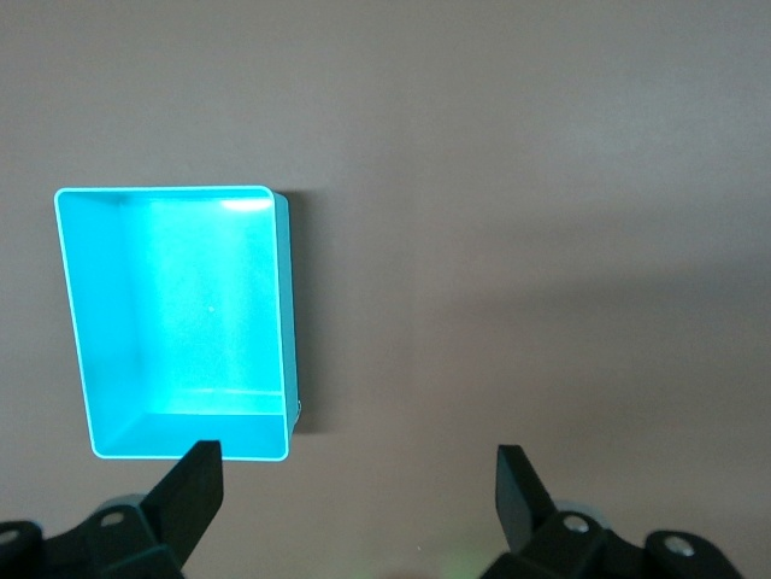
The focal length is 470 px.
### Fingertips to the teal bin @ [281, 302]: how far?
390 mm

